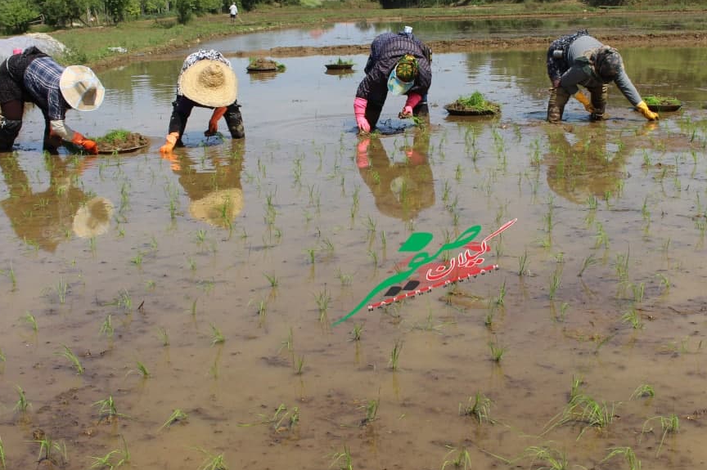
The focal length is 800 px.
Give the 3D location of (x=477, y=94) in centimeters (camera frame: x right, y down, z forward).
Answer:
(154, -175, 987)

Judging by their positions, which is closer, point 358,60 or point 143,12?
point 358,60

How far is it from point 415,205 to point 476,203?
1.50ft

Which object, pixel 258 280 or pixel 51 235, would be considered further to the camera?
pixel 51 235

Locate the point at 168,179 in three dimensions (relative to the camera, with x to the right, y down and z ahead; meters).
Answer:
(-1.63, -0.49, 7.17)

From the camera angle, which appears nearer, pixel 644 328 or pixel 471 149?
pixel 644 328

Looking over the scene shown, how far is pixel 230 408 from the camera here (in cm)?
328

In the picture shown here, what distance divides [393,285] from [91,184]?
3.78 m

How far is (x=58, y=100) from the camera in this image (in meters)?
8.10

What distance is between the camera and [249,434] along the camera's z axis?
309 centimetres

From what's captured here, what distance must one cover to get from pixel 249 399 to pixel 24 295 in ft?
6.17

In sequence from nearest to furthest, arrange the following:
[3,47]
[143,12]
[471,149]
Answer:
[471,149] → [3,47] → [143,12]

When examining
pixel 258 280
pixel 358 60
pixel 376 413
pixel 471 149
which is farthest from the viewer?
pixel 358 60

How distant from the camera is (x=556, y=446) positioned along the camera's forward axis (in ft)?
9.45

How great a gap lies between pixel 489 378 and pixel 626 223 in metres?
2.37

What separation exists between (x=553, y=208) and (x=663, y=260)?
4.19ft

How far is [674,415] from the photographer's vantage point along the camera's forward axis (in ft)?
9.82

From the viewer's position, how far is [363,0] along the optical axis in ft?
225

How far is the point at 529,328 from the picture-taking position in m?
3.81

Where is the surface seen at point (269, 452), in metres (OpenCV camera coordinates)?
(-0.30, 0.79, 2.97)

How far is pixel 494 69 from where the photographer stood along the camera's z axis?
15029mm

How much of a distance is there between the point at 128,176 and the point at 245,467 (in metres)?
4.97

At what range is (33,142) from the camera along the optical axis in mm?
9475
